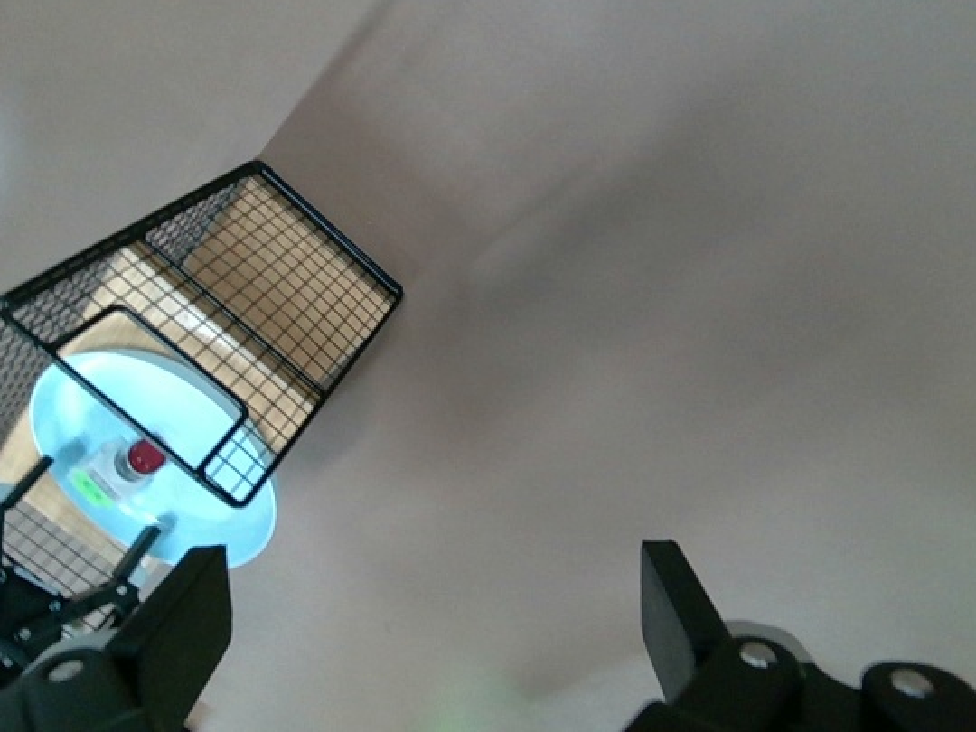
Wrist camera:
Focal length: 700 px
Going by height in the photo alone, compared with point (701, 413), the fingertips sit lower.
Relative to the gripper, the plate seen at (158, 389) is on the left.
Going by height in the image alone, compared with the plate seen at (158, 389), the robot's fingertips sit lower.
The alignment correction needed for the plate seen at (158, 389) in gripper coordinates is 19.0 cm to the left and 2.7 cm down.
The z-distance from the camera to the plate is 43.7 cm.
